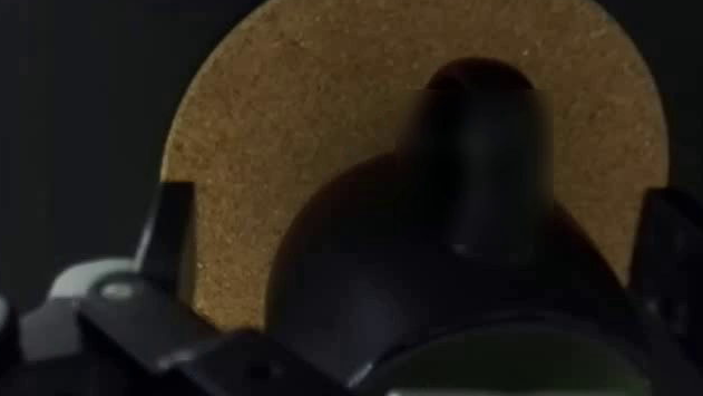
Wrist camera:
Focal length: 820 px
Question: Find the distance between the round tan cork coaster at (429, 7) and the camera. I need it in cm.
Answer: approx. 26.5 centimetres

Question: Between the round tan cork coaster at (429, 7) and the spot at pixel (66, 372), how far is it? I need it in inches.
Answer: approx. 7.4 inches

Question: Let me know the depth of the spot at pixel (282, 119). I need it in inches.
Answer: approx. 10.8 inches

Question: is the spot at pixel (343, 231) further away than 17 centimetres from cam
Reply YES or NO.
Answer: YES

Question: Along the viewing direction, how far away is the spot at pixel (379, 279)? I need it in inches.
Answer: approx. 8.2 inches

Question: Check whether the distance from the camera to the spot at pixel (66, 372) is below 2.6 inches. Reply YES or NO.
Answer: NO

